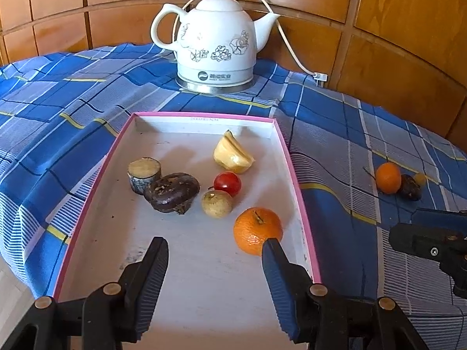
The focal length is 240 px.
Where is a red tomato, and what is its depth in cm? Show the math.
Pixel: (227, 183)
Endpoints: (215, 177), (241, 188)
Span in pixels = √((241 − 215)² + (188 − 177)²) = 28 px
Actual span ≈ 2.7 cm
Depth = focal length × actual span ÷ span in pixels = 240 × 2.7 ÷ 28 = 23.1 cm
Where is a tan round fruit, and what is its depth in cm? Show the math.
Pixel: (216, 203)
Endpoints: (201, 202), (232, 206)
Span in pixels = √((232 − 201)² + (206 − 202)²) = 31 px
Actual span ≈ 2.8 cm
Depth = focal length × actual span ÷ span in pixels = 240 × 2.8 ÷ 31 = 21.7 cm
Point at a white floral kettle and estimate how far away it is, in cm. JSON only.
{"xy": [216, 44], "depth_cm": 34.9}
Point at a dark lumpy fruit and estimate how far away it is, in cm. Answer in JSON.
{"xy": [172, 191], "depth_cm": 19.9}
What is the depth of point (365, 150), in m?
0.328
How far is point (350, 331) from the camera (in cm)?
6.0
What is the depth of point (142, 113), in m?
0.297
